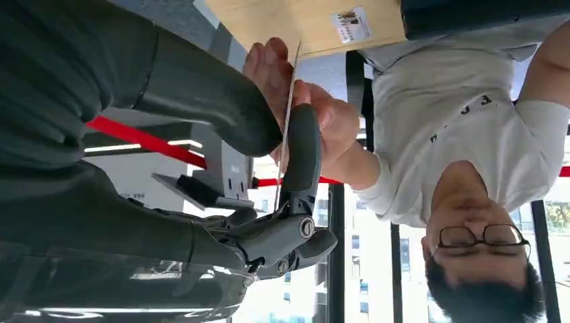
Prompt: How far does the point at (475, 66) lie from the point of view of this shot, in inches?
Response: I'd say 25.3 inches.

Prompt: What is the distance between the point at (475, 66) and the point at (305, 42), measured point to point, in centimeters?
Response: Close to 39.8 centimeters.

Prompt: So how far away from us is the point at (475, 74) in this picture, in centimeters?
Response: Close to 64.2 centimeters.

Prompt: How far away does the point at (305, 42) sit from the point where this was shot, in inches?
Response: Roughly 21.6 inches.

